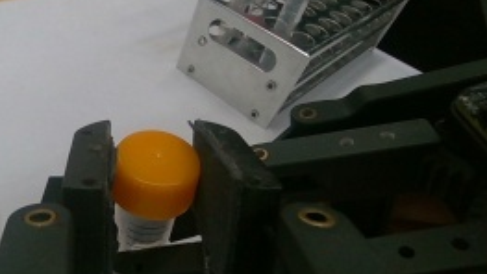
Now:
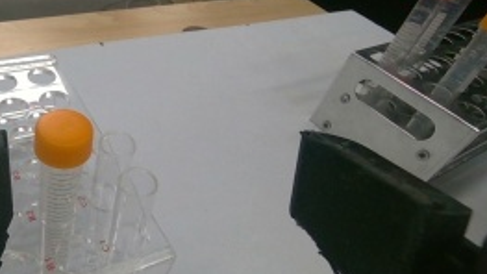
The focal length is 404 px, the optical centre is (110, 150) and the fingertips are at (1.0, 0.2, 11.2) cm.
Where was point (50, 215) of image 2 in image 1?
out of view
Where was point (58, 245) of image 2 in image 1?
out of view
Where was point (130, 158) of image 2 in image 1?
out of view
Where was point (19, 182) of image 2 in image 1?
out of view
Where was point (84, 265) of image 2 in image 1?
out of view
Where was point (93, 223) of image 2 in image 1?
out of view
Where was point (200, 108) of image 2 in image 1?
[66, 67]
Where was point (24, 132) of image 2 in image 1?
out of view
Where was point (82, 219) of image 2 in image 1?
out of view
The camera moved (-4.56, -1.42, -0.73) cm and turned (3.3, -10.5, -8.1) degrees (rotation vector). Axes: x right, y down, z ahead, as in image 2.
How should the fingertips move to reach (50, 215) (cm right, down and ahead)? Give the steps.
Match in image 1: out of view, so can't triangulate
Depth by eye ≈ 16.8 cm
Right of the camera = (x − centre x) × depth ÷ focal length = (50 − 110) × 16.8 ÷ 404 = -2.5 cm
Down from the camera = (y − centre y) × depth ÷ focal length = (215 − 150) × 16.8 ÷ 404 = 2.7 cm
Offset = (right, down, depth) − fingertips = (-2.5, 2.7, 16.8) − (1.0, 0.2, 11.2) = (-3.5, 2.5, 5.6) cm
Between the fingers? no
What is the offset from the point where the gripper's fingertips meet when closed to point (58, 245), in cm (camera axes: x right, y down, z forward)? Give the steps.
Match in image 1: out of view, so can't triangulate
Depth by eye ≈ 16.7 cm
Right of the camera = (x − centre x) × depth ÷ focal length = (58 − 110) × 16.7 ÷ 404 = -2.1 cm
Down from the camera = (y − centre y) × depth ÷ focal length = (245 − 150) × 16.7 ÷ 404 = 3.9 cm
Offset = (right, down, depth) − fingertips = (-2.1, 3.9, 16.7) − (1.0, 0.2, 11.2) = (-3.1, 3.7, 5.5) cm
Between the fingers? no
